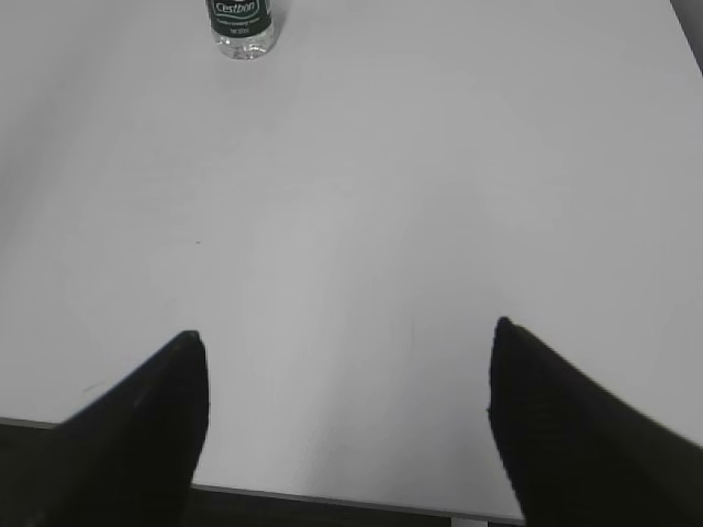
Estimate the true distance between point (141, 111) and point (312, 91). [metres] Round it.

0.16

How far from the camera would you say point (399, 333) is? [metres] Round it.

0.36

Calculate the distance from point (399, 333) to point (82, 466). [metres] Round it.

0.30

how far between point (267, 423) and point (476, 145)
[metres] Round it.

0.29

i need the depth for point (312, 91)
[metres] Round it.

0.51

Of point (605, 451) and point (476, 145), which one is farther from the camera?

point (476, 145)

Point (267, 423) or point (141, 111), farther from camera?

point (141, 111)

